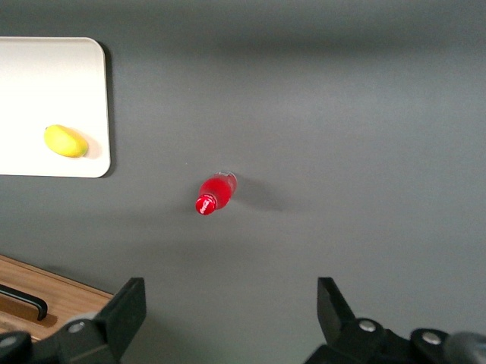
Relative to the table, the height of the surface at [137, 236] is 0.000 meters.
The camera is 0.572 meters above the table.
